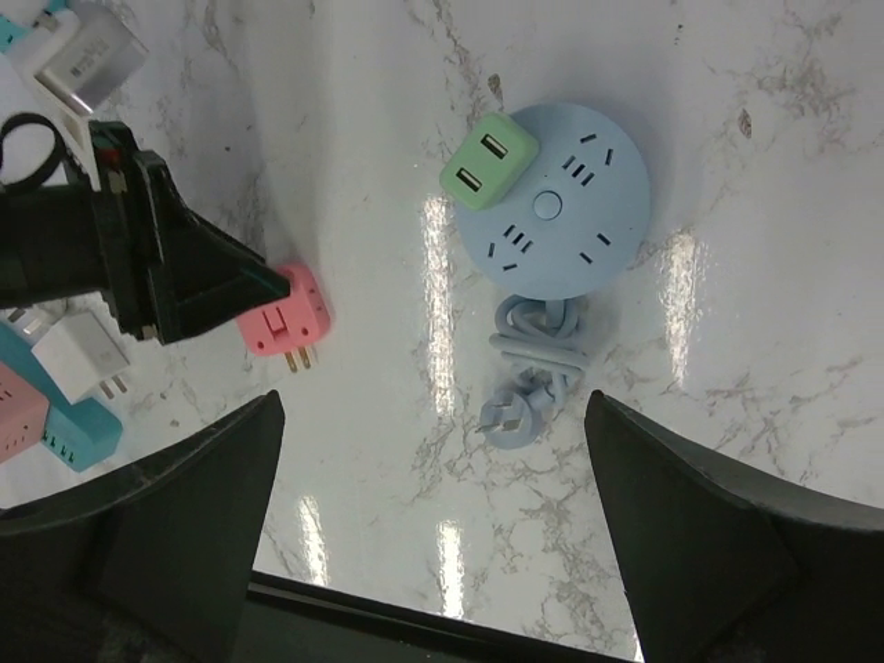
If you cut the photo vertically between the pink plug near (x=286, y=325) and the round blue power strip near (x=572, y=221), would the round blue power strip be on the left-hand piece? no
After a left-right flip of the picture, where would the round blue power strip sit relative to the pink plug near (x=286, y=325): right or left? left
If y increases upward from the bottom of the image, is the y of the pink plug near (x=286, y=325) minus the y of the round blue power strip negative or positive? negative
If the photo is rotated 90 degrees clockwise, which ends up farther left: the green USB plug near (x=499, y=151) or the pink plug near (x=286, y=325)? the pink plug
